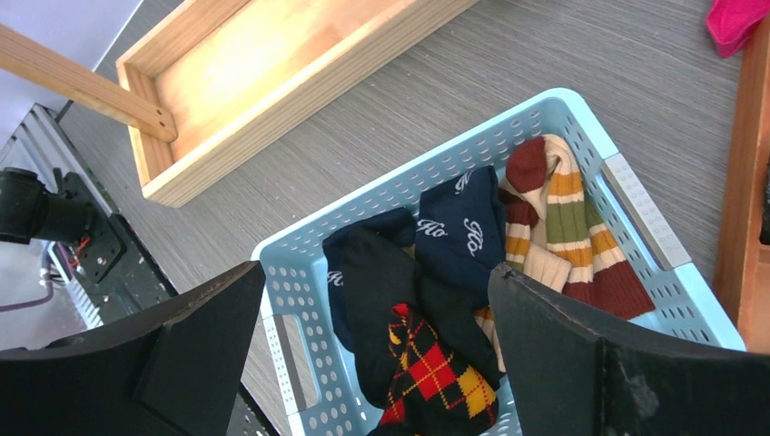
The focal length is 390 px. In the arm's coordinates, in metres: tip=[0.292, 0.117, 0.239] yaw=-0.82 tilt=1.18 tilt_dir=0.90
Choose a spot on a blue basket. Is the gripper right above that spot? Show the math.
Blue basket: pixel (688, 317)
Going straight down, the gripper lands at: (451, 301)
Gap right in the picture ~ 0.148 m
Gap up in the picture ~ -0.016 m
Picture right, in the arm's axes = (cos(yaw), sin(yaw)) = (cos(-0.82), sin(-0.82)) = (0.682, -0.731)
Picture up, in the arm's axes = (-sin(yaw), cos(yaw)) = (0.731, 0.682)
Move = gap right * picture right + gap up * picture up = 0.148 * (0.682, -0.731) + (-0.016) * (0.731, 0.682) = (0.089, -0.119) m
Target = tip + move = (0.292, 0.117) + (0.089, -0.119) = (0.381, -0.002) m
Length of the move = sqrt(0.089**2 + (-0.119)**2) = 0.149 m
Lined up (within 0.02 m)? 0.149 >= 0.02, so no
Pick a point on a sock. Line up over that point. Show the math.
Sock: pixel (460, 222)
Going straight down, the gripper lands at: (451, 301)
Gap right in the picture ~ 0.008 m
Gap up in the picture ~ 0.065 m
Picture right, in the arm's axes = (cos(yaw), sin(yaw)) = (cos(-0.82), sin(-0.82)) = (0.682, -0.731)
Picture up, in the arm's axes = (-sin(yaw), cos(yaw)) = (0.731, 0.682)
Move = gap right * picture right + gap up * picture up = 0.008 * (0.682, -0.731) + 0.065 * (0.731, 0.682) = (0.053, 0.038) m
Target = tip + move = (0.292, 0.117) + (0.053, 0.038) = (0.345, 0.155) m
Length of the move = sqrt(0.053**2 + 0.038**2) = 0.065 m
Lined up to begin with (within 0.02 m)? 0.065 >= 0.02, so no
